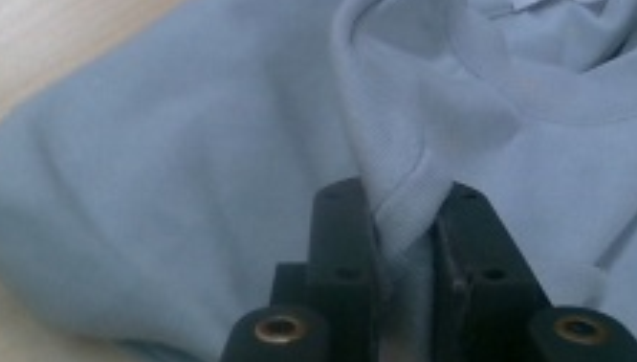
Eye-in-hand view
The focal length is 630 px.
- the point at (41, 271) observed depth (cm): 15.0
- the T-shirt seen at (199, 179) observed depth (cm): 17.4
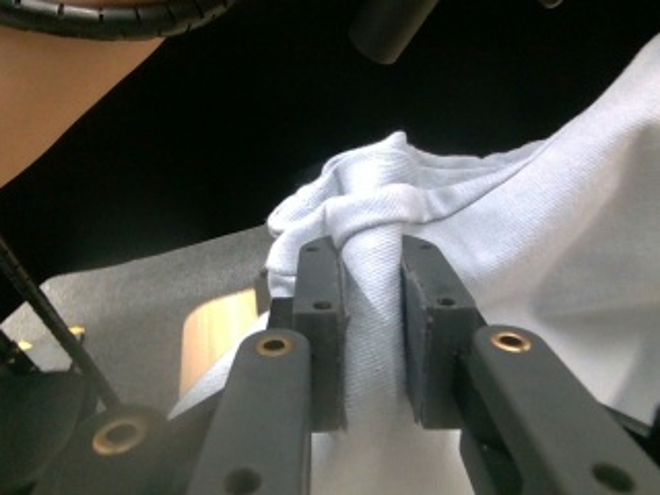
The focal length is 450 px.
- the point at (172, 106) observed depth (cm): 113.0
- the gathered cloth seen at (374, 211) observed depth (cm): 10.5
